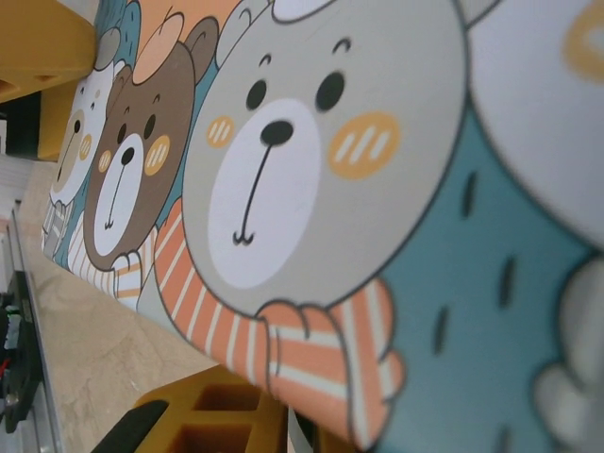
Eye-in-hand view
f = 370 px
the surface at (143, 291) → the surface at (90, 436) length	24.1 cm.
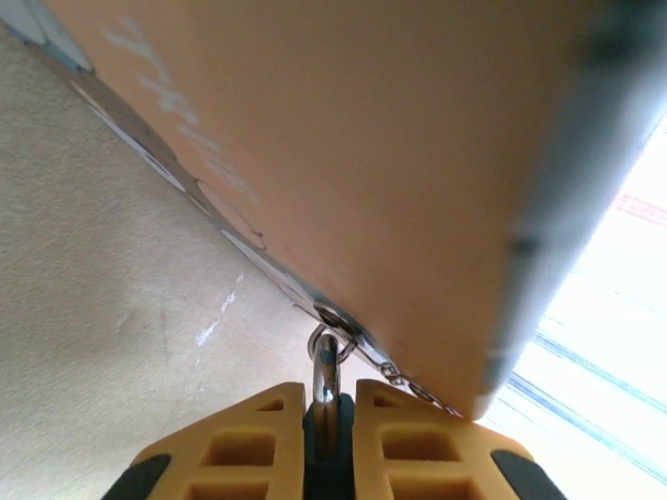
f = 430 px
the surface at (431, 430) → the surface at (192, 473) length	3.7 cm.
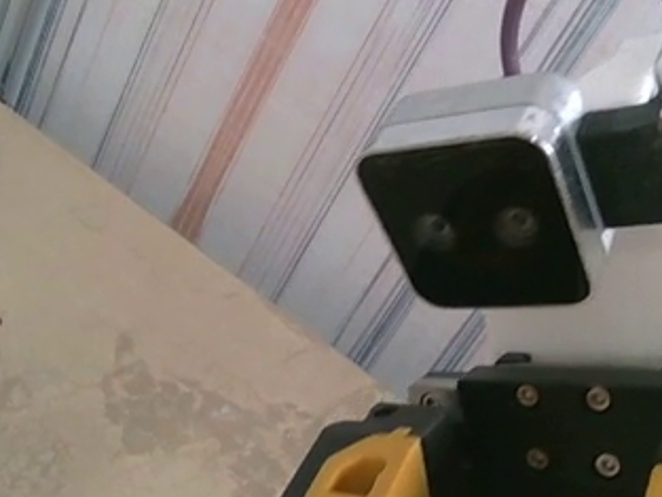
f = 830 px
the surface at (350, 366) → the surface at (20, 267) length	28.5 cm.
